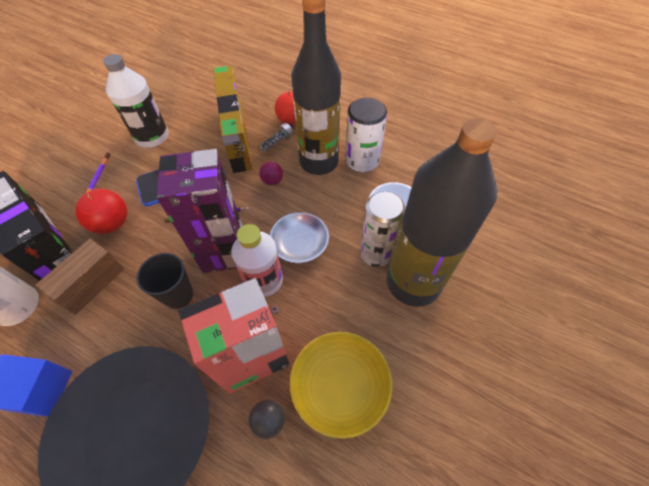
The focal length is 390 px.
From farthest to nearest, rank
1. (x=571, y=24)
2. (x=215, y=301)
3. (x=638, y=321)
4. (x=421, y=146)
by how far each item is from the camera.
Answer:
(x=571, y=24), (x=421, y=146), (x=638, y=321), (x=215, y=301)

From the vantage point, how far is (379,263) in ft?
2.01

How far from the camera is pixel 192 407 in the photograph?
0.51 meters

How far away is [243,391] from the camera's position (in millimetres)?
530

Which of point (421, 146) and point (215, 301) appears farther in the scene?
point (421, 146)

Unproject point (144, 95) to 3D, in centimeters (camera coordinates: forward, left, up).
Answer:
(69.1, 32.0, 26.2)

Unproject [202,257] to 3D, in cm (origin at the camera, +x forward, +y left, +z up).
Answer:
(58.3, 18.3, -2.2)

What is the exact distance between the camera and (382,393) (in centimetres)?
51.0

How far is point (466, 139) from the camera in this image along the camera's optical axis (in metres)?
0.35

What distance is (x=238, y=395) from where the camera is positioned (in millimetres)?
527

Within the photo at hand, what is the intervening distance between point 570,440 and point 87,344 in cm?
66.9

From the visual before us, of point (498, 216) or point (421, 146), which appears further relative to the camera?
point (421, 146)

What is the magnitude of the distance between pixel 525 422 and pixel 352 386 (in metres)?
0.23

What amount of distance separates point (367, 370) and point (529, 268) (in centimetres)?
31.3

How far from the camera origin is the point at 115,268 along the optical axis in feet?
2.00

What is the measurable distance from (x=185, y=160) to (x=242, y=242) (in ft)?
0.41

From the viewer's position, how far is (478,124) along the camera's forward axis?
0.35 metres

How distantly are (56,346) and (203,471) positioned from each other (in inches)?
11.25

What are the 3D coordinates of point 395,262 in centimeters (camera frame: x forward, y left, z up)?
(53.7, -9.9, -2.7)

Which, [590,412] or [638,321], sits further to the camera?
[638,321]

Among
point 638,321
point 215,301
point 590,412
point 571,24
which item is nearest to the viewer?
point 215,301

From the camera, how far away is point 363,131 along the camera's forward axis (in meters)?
0.64

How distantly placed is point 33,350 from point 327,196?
1.663ft
